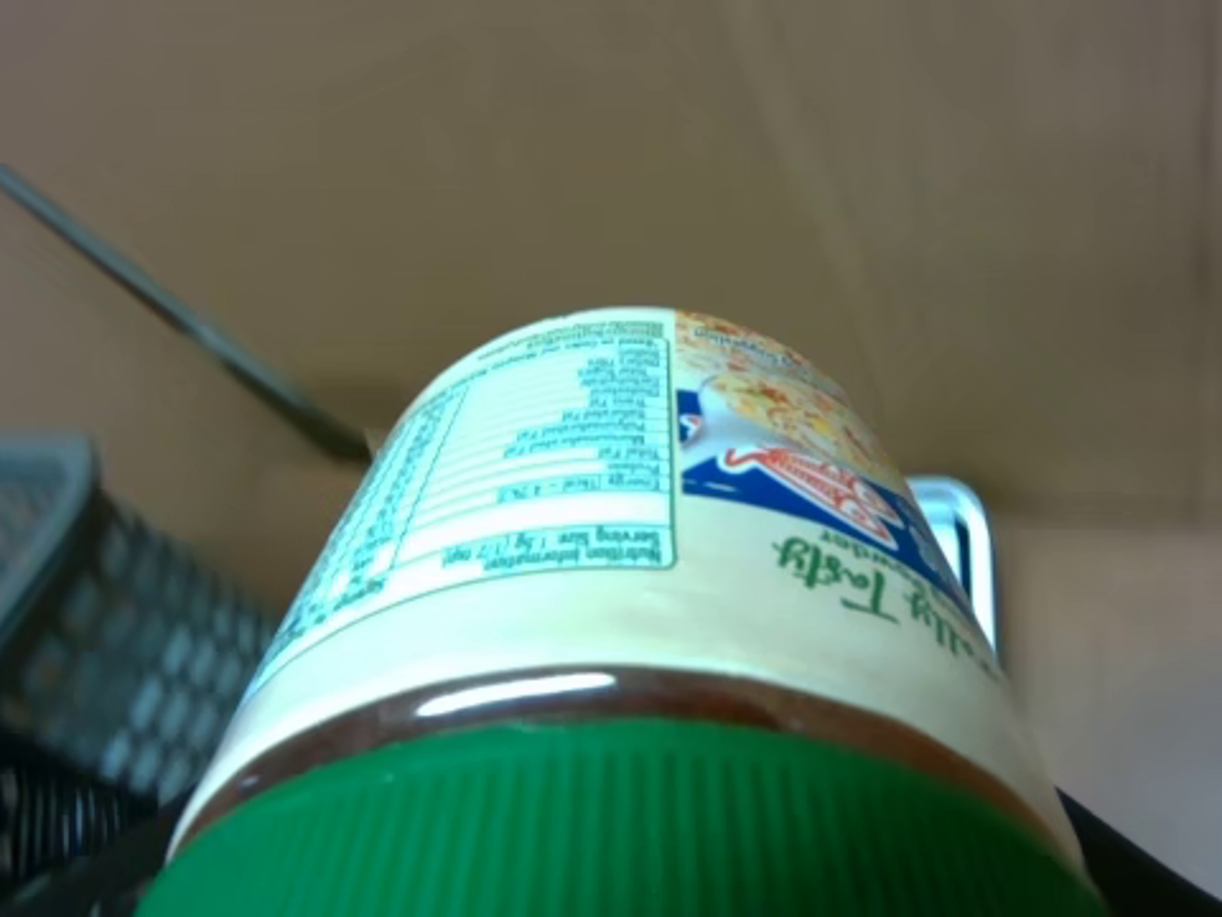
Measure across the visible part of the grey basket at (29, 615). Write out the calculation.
Real size: about 19.7 cm
Opposite edges: (50, 750), (56, 439)
Size in pixels = sqrt((56 - 50)^2 + (750 - 439)^2) = 311 px
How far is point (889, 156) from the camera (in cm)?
32.2
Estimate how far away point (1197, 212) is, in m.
0.29
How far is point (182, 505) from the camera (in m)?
0.93
